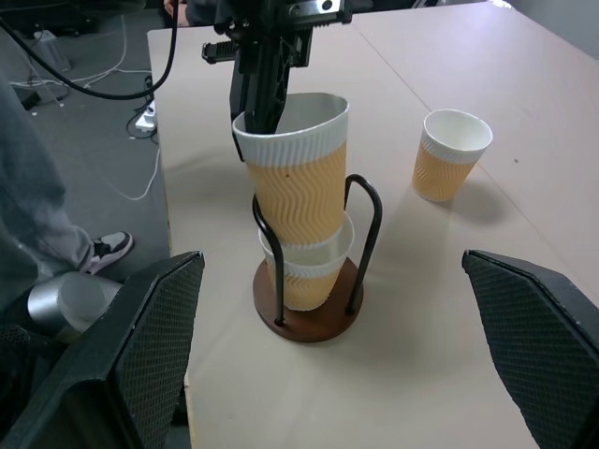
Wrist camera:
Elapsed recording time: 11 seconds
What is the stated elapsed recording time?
The stated elapsed recording time is 11 seconds.

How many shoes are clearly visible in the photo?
One shoe

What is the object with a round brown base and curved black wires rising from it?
A cup holder

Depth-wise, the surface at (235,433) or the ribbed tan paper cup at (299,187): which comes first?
ribbed tan paper cup at (299,187)

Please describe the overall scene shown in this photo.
A black robotic gripper grasps a tan and white paper cup above a similar cup in a holder with a brown base and black wires. Another such cup stands apart on the pale tabletop. To the left, a person's leg and shoe can be seen beside cables on a grey floor.

